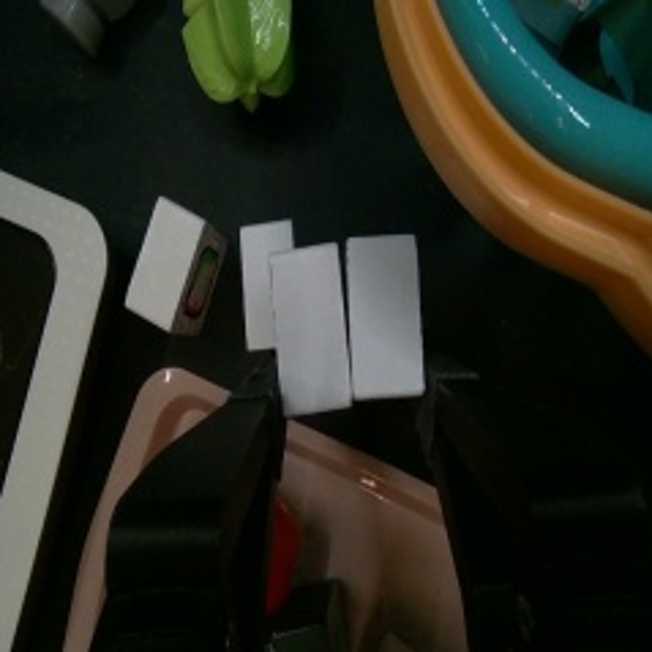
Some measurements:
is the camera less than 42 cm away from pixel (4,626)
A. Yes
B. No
A. Yes
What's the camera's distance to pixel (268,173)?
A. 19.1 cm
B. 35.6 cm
A. 19.1 cm
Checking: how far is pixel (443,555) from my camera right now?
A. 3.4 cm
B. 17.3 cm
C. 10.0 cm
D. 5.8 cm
B. 17.3 cm
